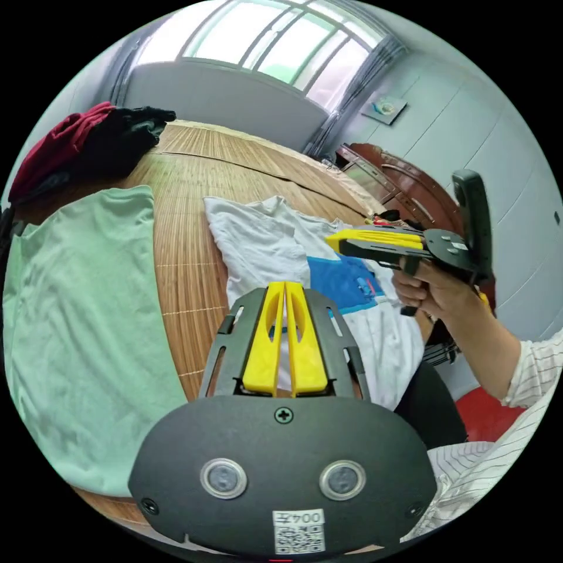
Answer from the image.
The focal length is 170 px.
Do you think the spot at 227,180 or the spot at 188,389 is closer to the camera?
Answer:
spot at 188,389
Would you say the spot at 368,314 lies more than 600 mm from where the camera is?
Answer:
Nope.
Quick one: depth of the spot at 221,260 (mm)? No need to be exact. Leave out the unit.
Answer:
265
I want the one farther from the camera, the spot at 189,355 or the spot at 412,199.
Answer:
spot at 412,199
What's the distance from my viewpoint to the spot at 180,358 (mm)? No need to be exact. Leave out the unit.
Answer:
159
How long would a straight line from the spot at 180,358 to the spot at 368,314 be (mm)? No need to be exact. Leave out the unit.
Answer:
392
